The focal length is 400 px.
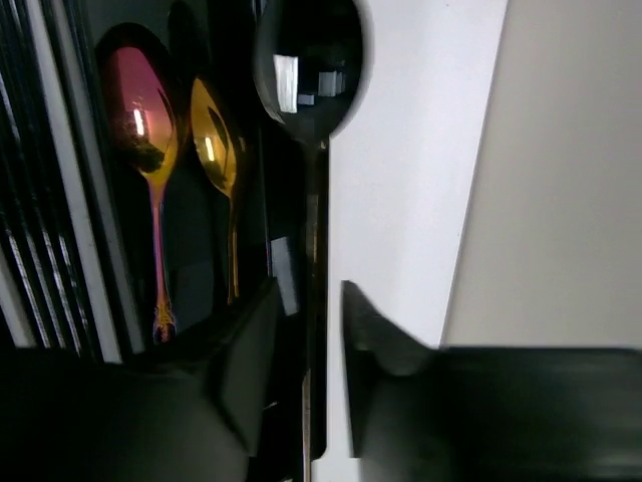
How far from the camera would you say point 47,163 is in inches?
5.33

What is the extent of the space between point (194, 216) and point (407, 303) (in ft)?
0.71

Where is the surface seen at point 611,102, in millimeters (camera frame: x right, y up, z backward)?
(193, 94, -259)

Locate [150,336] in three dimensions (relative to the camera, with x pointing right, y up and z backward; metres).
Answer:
(-0.078, -0.042, -0.180)

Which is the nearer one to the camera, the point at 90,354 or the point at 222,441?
the point at 222,441

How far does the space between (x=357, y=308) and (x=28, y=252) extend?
0.395ft

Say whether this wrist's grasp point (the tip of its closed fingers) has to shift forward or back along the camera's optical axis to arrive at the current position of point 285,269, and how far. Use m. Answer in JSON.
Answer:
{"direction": "forward", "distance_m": 0.074}

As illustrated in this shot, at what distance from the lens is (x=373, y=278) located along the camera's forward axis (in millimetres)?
295

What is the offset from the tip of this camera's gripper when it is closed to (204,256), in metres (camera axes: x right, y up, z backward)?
(-0.050, 0.011, -0.040)

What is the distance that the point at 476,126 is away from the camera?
0.32m

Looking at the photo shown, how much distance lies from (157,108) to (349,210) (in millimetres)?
136

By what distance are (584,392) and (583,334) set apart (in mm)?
332

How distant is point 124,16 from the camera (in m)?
0.14

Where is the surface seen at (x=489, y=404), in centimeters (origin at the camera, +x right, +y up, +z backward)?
(1.4, -1.3, -3.3)

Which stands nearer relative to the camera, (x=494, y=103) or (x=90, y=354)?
(x=90, y=354)

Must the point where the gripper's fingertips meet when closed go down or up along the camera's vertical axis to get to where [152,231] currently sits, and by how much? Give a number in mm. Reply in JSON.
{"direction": "up", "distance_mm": 22}

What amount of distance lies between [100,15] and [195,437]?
138mm

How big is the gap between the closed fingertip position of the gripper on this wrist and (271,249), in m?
0.07

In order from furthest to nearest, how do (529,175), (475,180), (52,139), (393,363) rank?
1. (475,180)
2. (529,175)
3. (52,139)
4. (393,363)

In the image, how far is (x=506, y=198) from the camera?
1.082ft

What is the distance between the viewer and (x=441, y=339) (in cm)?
40.5

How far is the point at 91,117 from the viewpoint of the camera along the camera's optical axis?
13.8 centimetres

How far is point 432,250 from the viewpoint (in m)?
0.34

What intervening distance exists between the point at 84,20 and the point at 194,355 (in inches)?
4.82

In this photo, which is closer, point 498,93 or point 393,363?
point 393,363

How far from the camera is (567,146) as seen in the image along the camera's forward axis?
11.23 inches

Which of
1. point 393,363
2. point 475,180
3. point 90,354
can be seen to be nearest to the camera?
point 393,363
